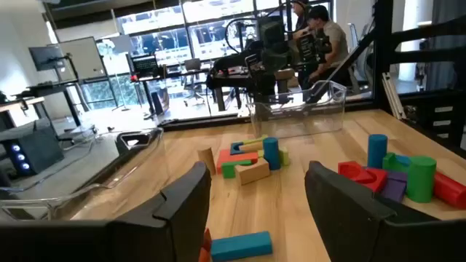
A box must be placed so both the blue block at [237, 247] and the green cylinder at [423, 167] are to its left in the image. Which one should it sit just beside, the blue block at [237, 247] or the green cylinder at [423, 167]? the green cylinder
In a mirror-image copy of this photo, is the green cylinder at [423, 167] to the left or right of the blue block at [237, 247]? left
